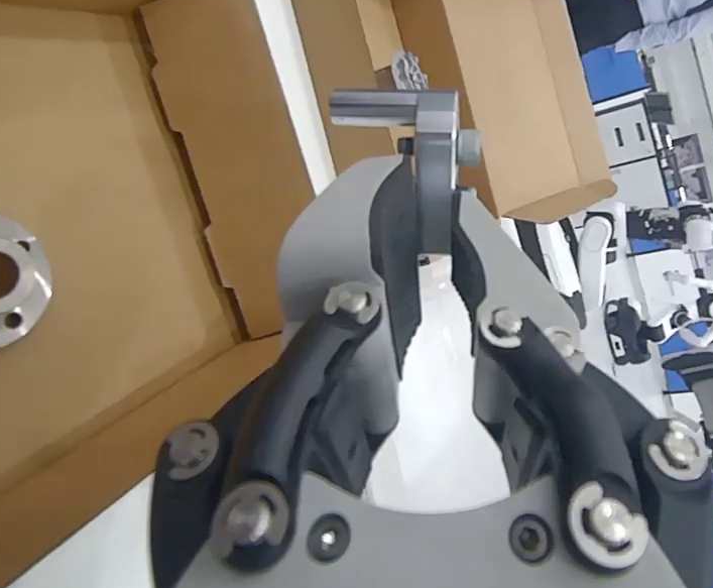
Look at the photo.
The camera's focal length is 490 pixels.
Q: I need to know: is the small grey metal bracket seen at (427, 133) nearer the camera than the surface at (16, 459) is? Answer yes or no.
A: yes
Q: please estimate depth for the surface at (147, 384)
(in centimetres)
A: 27.2 centimetres
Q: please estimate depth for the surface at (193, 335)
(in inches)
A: 11.7 inches
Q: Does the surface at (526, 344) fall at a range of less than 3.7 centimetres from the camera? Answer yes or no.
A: no
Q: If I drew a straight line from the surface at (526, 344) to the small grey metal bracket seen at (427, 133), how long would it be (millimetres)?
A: 65 millimetres
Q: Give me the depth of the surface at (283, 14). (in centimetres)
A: 39.8 centimetres
